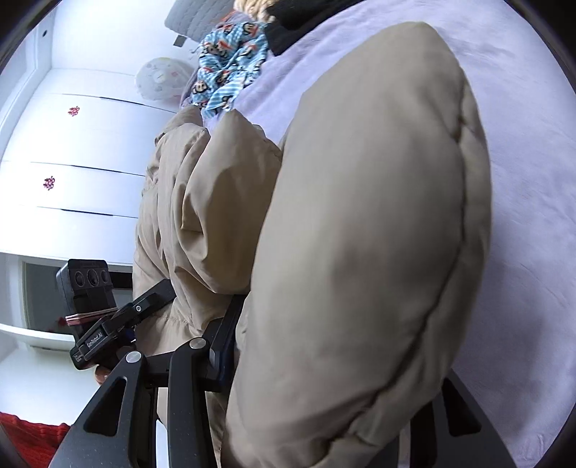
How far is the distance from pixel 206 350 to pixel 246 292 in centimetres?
3.3

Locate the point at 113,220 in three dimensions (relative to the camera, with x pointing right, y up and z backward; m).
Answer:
(-1.359, 0.207, -1.413)

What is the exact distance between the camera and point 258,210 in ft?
0.308

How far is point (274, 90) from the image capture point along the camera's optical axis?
1.300ft

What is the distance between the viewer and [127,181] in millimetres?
1491

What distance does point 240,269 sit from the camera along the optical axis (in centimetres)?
9.7

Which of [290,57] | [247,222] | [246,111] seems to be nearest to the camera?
[247,222]

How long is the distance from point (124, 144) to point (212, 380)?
2.166 metres

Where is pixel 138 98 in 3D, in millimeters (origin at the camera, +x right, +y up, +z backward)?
(-1412, 1461, -1471)

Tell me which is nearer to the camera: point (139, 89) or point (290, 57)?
point (290, 57)

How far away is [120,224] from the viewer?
1.452m

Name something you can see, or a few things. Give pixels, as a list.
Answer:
- wardrobe (72, 151)

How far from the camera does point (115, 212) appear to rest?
4.662ft

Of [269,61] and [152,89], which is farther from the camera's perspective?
[152,89]

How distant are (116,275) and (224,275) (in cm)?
199.7

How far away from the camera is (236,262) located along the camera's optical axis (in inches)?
3.80

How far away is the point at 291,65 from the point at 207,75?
1.275 feet

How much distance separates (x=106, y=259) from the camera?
136.4cm
